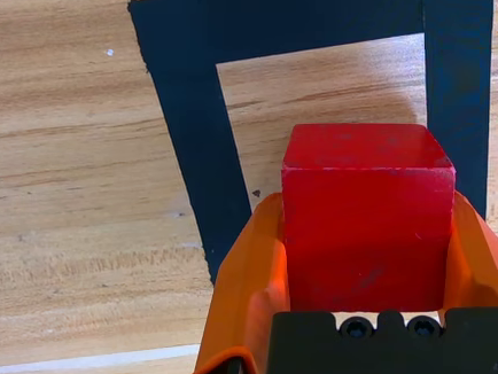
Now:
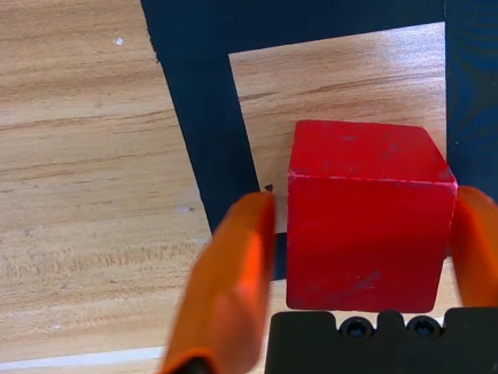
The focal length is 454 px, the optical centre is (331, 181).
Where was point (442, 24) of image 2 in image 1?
[421, 35]
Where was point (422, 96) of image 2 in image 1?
[404, 104]
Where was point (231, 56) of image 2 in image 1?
[218, 66]
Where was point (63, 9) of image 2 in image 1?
[55, 22]
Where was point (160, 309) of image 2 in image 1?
[151, 312]
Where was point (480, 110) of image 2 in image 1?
[459, 117]
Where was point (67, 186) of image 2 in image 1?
[59, 192]
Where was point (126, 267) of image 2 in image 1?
[118, 272]
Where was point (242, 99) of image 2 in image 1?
[230, 107]
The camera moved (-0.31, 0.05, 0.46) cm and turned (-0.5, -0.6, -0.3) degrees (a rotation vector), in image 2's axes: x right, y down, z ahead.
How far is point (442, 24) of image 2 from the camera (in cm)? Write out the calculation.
In image 1: (421, 35)
Lens distortion: small
Corrected for the turn = (421, 35) rotated by (0.5, 0.6, 0.3) degrees = (427, 31)
Disparity in x = 427 - 442 = -15 px
Pixels from centre = 427 - 331 = 96 px
Depth = (focal length * move right - pixels from centre * move ahead) / disparity = (454 * (-0.31) - 96 * 0.46) / (-15) = (-140.74 - 44.16) / (-15) = -184.9 / (-15) = 12.3 cm
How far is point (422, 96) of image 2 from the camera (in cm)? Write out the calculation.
In image 1: (404, 104)
Lens distortion: small
Corrected for the turn = (404, 104) rotated by (0.5, 0.6, 0.3) degrees = (409, 100)
Disparity in x = 409 - 422 = -13 px
Pixels from centre = 409 - 331 = 78 px
Depth = (focal length * move right - pixels from centre * move ahead) / disparity = (454 * (-0.31) - 78 * 0.46) / (-13) = (-140.74 - 35.88) / (-13) = -176.62 / (-13) = 13.6 cm
